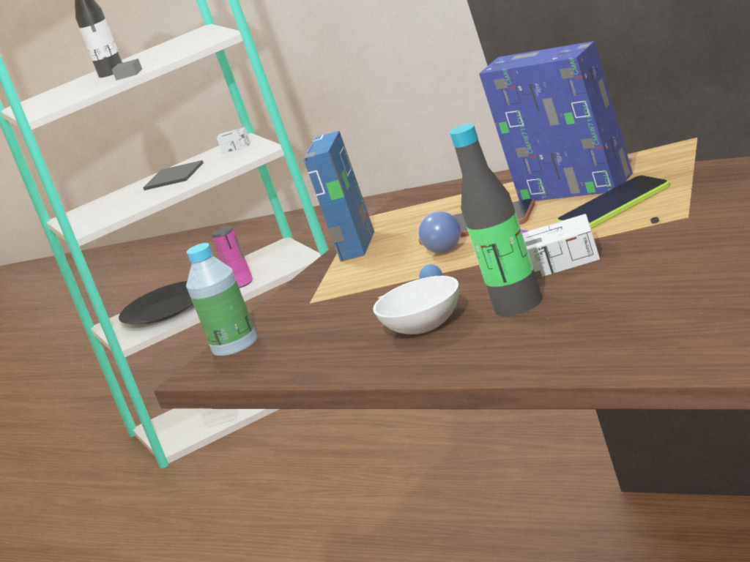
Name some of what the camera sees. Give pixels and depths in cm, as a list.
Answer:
- box (557,122): 241.9 cm
- bottle (219,303): 231.0 cm

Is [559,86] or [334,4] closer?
[559,86]

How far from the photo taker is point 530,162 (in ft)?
8.10

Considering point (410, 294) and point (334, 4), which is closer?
point (410, 294)

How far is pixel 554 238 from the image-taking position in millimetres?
2222

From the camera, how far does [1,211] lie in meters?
5.80

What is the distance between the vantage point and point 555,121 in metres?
2.42

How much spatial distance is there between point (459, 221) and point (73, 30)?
10.352 feet

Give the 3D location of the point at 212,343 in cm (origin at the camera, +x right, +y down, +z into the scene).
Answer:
(-21.0, 8.1, 233.9)

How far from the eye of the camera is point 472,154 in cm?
209.3

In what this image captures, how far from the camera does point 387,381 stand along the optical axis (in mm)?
2090

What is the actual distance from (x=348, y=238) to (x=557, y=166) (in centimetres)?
30.5

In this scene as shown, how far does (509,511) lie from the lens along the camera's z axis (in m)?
3.29

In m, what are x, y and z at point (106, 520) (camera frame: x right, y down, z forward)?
(-0.567, 0.506, 3.817)

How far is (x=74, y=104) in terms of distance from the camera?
3.74 metres

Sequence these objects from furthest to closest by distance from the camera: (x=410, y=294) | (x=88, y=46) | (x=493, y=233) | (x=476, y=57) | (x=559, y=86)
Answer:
(x=476, y=57), (x=88, y=46), (x=559, y=86), (x=410, y=294), (x=493, y=233)

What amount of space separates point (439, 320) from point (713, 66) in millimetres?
794

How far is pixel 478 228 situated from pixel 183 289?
2.07 metres
